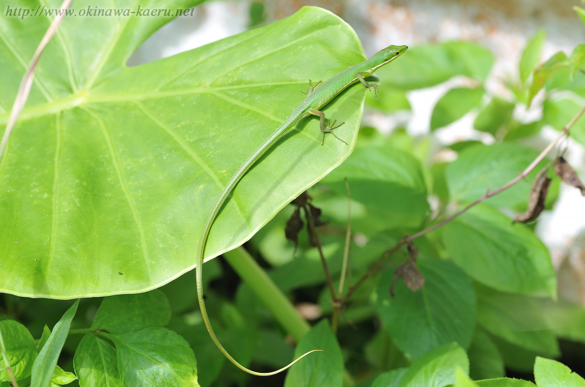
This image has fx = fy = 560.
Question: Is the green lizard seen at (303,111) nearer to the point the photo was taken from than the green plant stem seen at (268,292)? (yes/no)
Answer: Yes

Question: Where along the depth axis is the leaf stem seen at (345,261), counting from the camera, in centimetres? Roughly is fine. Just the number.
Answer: 31

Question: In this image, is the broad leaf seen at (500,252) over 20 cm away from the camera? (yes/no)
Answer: Yes

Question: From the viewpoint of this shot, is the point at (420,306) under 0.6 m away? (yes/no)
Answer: Yes

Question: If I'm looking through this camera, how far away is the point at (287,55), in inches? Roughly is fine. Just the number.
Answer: 11

